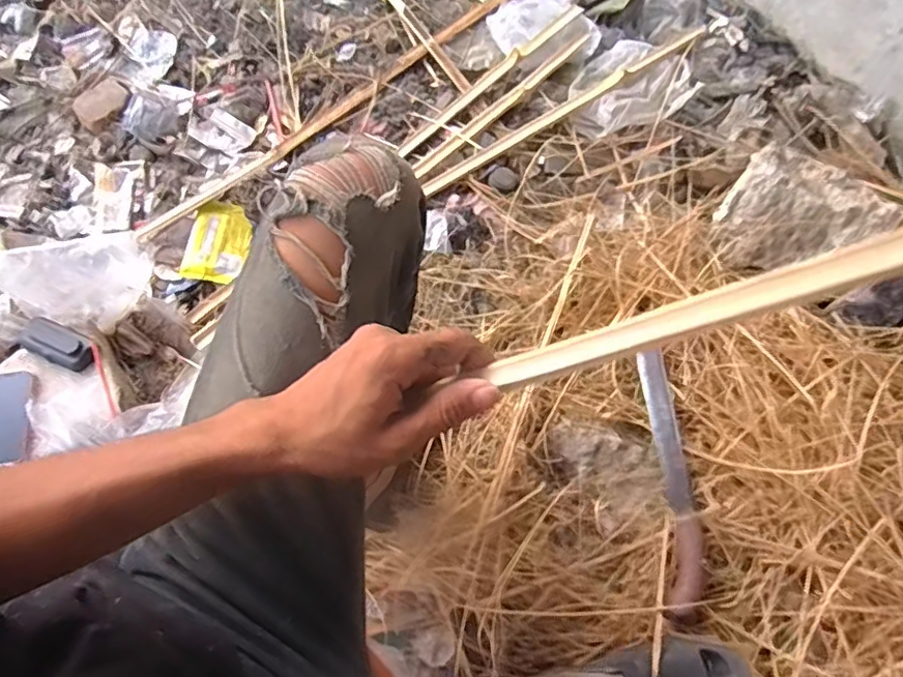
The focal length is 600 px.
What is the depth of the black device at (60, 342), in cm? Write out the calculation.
Edge pixels: (23, 328), (94, 362)
True size ~ 11.0 cm
Size in pixels = sqrt((94 - 23)**2 + (362 - 328)**2) = 79 px
Distance = focal length * true size / size in pixels = 600 * 11.0 / 79 = 83.5 cm
